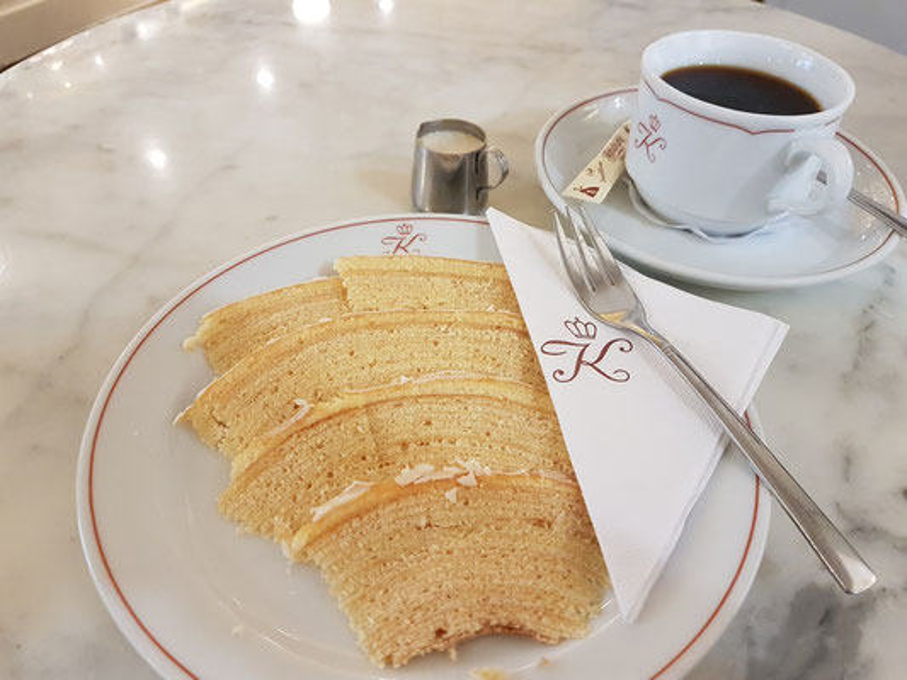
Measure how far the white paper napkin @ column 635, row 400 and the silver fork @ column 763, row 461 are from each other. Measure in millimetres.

around 46 mm

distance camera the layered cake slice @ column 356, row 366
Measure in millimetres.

around 403 mm

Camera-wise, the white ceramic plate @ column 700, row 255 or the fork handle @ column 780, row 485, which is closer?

the fork handle

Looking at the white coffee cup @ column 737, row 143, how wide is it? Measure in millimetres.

around 84 mm

